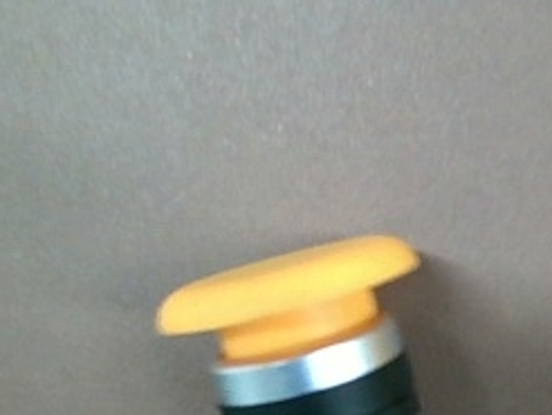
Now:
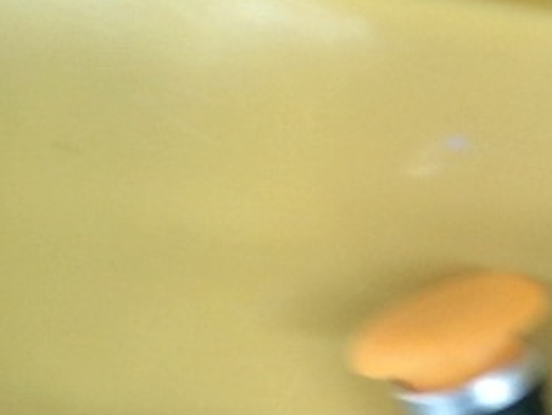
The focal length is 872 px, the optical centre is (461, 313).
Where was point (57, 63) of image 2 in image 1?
out of view
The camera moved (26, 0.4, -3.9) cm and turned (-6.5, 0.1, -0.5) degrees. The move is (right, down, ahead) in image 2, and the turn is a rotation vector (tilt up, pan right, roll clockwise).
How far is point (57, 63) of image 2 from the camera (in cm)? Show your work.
Same point in image 1: out of view, so can't triangulate
Depth ≈ 17.7 cm
